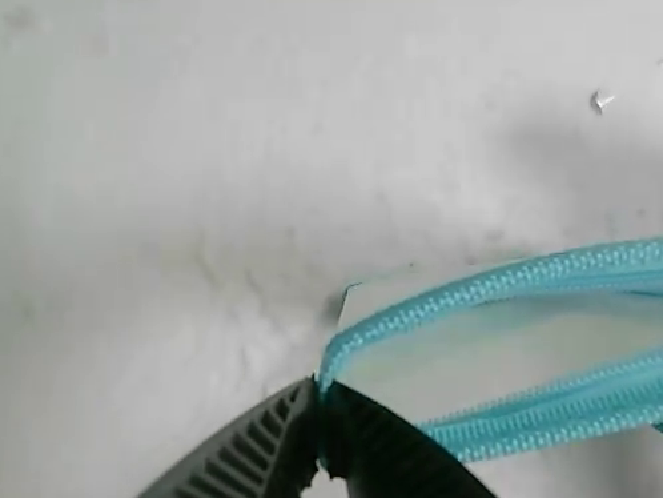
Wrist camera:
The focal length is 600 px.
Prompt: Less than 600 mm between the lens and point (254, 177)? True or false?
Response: True.

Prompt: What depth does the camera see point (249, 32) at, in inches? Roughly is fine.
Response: 13 in.

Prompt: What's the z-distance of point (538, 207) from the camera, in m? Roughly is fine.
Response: 0.31 m.

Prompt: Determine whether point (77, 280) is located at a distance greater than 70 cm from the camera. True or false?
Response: False.

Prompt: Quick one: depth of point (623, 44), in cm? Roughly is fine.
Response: 32 cm.

